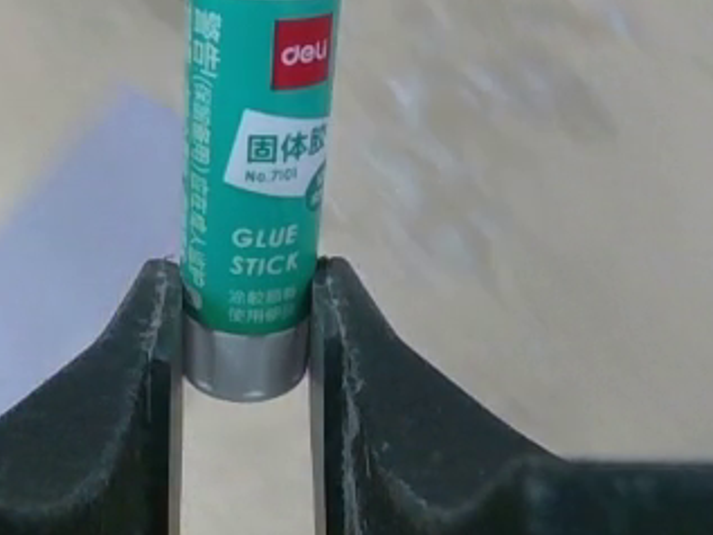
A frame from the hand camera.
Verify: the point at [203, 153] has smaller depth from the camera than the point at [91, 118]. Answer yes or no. yes
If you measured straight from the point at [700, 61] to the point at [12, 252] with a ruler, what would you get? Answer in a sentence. I get 315 mm.
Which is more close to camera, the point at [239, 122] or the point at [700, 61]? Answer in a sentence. The nearer one is the point at [239, 122].
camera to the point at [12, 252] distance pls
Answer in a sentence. I'd say 403 mm.
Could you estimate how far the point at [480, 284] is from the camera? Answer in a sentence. The point at [480, 284] sits about 405 mm away.
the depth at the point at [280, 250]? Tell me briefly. Close to 127 mm.
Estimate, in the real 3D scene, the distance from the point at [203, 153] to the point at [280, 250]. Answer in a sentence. It comes to 16 mm.
